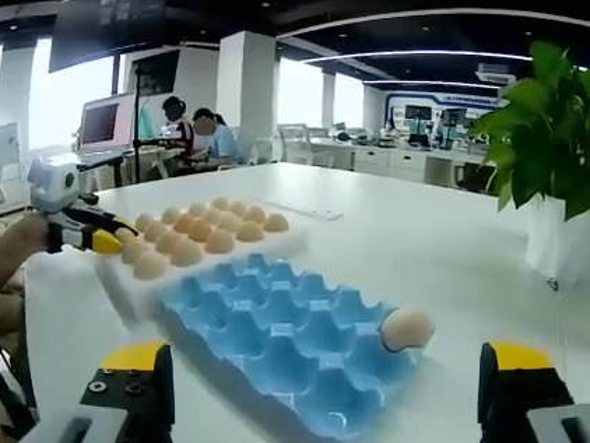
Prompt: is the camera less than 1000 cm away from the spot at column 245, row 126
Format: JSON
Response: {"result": true}

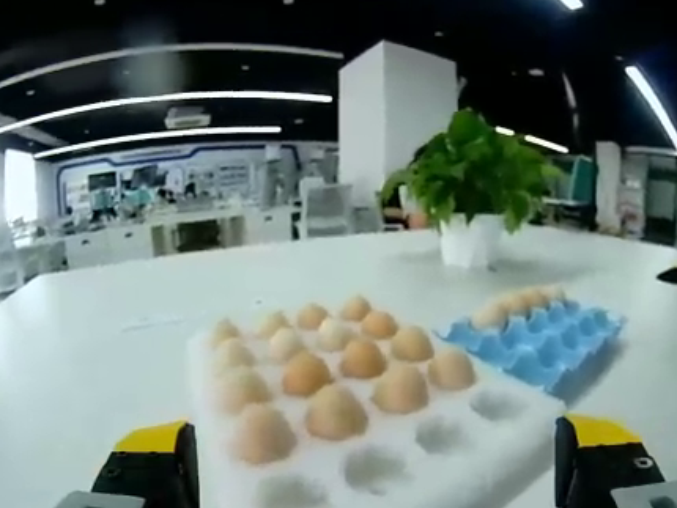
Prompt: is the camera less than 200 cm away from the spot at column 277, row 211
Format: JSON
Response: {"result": false}

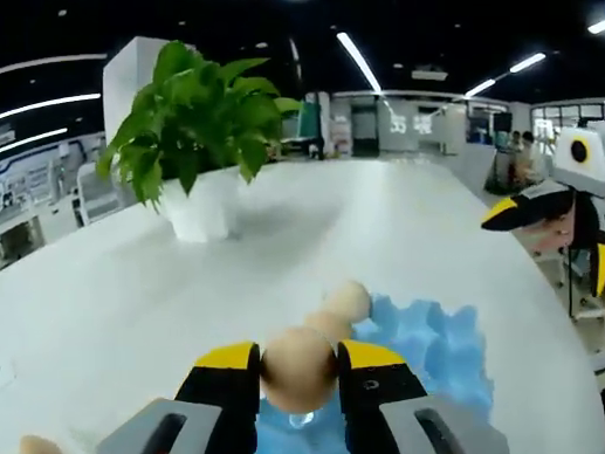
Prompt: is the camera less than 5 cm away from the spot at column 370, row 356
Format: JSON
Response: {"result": false}

